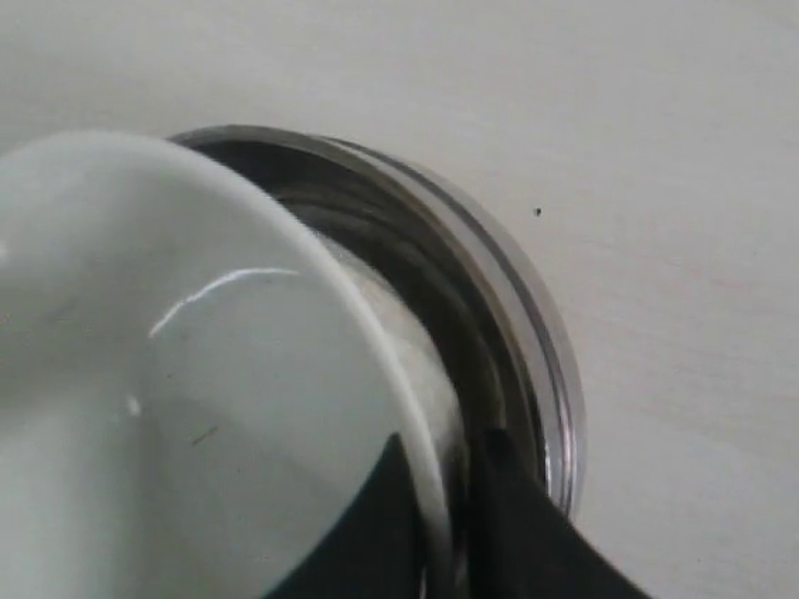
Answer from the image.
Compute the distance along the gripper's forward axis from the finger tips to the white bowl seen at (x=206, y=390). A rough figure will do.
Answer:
approximately 4 centimeters
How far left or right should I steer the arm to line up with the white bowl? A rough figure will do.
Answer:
6 centimeters to the left
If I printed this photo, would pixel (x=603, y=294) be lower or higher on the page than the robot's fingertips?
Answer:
higher
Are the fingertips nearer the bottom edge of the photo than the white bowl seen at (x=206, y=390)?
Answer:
yes
